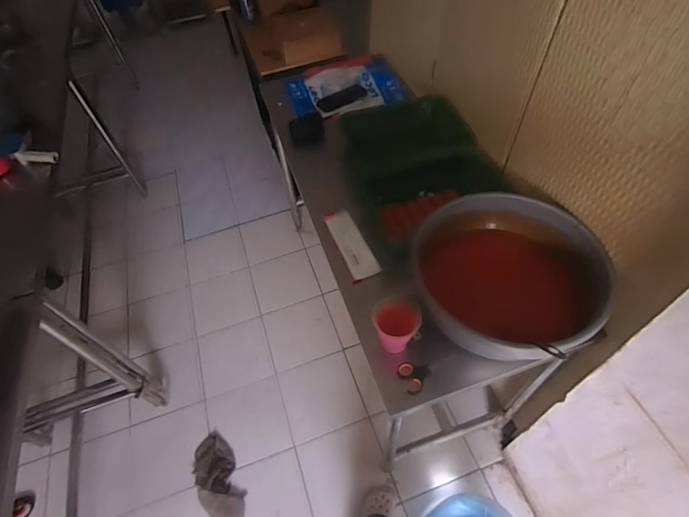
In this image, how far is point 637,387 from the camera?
2.378 ft

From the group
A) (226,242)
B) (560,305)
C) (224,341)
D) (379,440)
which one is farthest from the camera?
(226,242)

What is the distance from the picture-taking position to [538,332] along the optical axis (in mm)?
778

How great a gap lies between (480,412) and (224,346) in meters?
1.079

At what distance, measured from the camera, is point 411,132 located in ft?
4.352

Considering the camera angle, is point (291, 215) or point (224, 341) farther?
point (291, 215)

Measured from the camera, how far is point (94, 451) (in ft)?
4.691

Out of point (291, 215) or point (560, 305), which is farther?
point (291, 215)

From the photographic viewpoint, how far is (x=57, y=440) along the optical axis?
60.90 inches

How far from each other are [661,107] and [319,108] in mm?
1022

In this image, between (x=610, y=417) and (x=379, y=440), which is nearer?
(x=610, y=417)

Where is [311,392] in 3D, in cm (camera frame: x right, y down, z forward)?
(-13.6, 54.5, 163.5)

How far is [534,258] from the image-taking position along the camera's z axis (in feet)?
2.660

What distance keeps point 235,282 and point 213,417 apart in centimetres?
64.6

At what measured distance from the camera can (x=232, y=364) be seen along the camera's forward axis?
5.588ft

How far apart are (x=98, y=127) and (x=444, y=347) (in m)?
2.306

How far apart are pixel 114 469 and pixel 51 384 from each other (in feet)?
1.526

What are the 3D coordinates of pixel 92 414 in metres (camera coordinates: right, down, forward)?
(-0.909, 0.562, 1.445)

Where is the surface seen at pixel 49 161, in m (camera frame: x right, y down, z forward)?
(-1.001, -0.330, 1.362)

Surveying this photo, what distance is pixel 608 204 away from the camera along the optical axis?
2.526 feet

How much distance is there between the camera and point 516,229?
836mm

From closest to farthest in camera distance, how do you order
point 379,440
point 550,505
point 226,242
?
point 550,505 < point 379,440 < point 226,242

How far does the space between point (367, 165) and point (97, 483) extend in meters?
1.401
